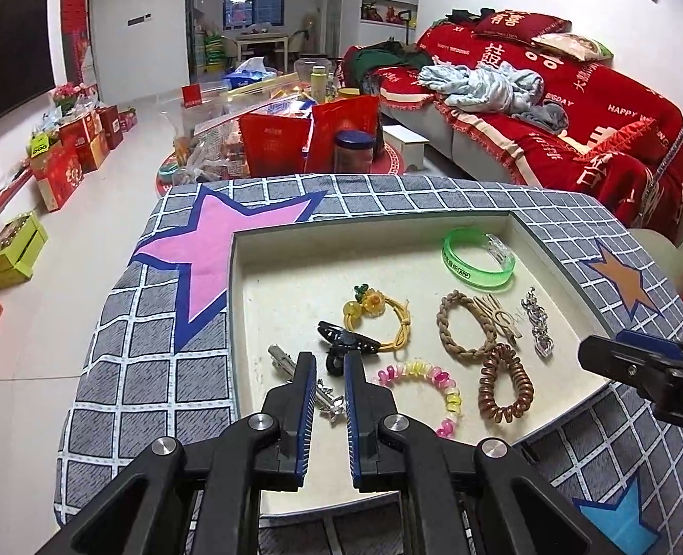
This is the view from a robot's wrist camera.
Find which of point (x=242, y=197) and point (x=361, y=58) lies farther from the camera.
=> point (x=361, y=58)
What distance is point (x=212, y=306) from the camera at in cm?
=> 23
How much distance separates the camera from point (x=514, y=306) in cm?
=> 25
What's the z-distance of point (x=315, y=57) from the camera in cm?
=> 107
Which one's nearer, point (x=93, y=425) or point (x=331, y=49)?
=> point (x=93, y=425)
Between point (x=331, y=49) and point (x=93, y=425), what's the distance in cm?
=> 600
